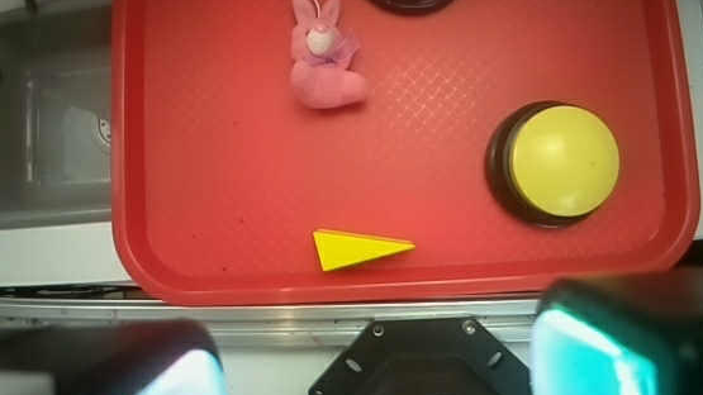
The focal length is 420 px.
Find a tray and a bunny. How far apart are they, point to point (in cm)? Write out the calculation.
Tray: at (179, 204), depth ≈ 29.9 cm
Bunny: at (323, 61), depth ≈ 28.8 cm
Offset across the image ≈ 14.6 cm
Depth offset = 29.9 - 28.8 = 1.1 cm
Total distance = √(offset across the image² + depth offset²) = √(14.6² + 1.1²) = 14.6 cm
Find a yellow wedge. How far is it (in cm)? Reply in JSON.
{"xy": [357, 248], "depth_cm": 27.7}
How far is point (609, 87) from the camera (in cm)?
31.0
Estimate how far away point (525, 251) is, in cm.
30.1
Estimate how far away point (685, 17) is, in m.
0.330
